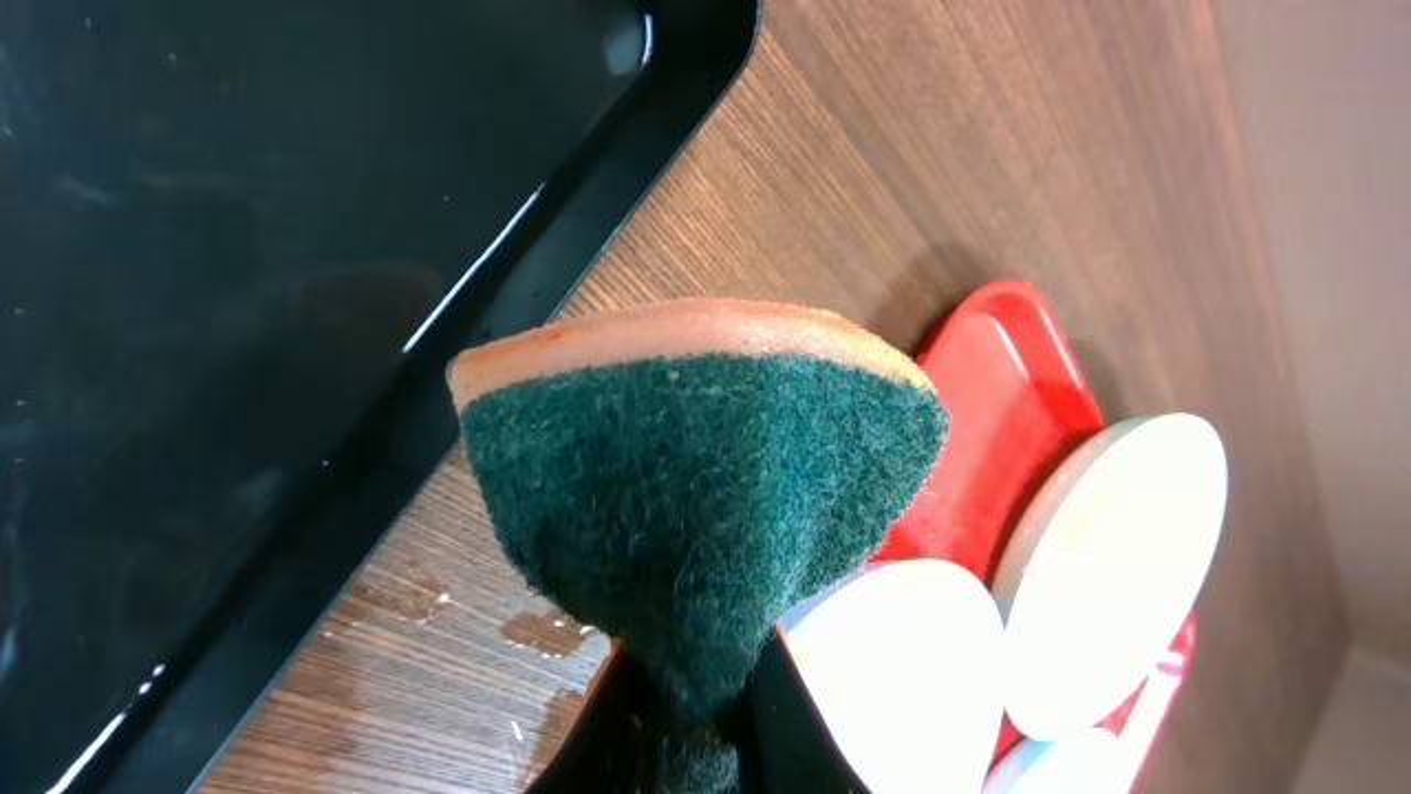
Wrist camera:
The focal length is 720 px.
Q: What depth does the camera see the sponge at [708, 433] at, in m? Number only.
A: 0.074
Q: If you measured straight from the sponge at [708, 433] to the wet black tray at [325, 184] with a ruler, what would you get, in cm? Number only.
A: 12.6
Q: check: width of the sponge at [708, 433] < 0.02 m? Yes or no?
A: no
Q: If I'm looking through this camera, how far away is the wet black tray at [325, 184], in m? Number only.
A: 0.154
